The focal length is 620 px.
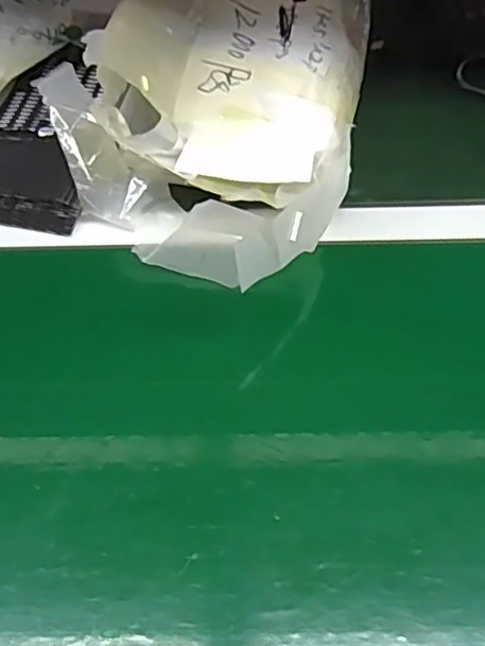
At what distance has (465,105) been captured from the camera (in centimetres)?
62.2

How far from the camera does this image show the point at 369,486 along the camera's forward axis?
1.273ft

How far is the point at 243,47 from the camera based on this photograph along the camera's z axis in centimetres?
55.5

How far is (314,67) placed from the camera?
0.552m

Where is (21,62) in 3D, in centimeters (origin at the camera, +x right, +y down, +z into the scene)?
(-19.2, -22.0, 54.3)

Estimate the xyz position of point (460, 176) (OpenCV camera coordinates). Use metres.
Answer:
(0.181, -0.120, 0.572)

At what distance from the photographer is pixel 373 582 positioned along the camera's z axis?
0.350 metres

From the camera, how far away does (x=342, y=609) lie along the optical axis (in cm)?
33.9

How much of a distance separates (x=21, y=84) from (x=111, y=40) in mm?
118

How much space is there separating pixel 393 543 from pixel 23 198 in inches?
14.78

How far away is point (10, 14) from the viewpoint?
0.527m

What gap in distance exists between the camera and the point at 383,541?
36.5 cm

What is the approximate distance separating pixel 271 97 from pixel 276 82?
20 millimetres

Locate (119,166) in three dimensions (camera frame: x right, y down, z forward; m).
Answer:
(-0.099, -0.120, 0.498)

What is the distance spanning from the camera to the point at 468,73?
0.637 m

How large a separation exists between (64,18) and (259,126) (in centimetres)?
21.5

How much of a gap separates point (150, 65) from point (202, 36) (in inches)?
2.81
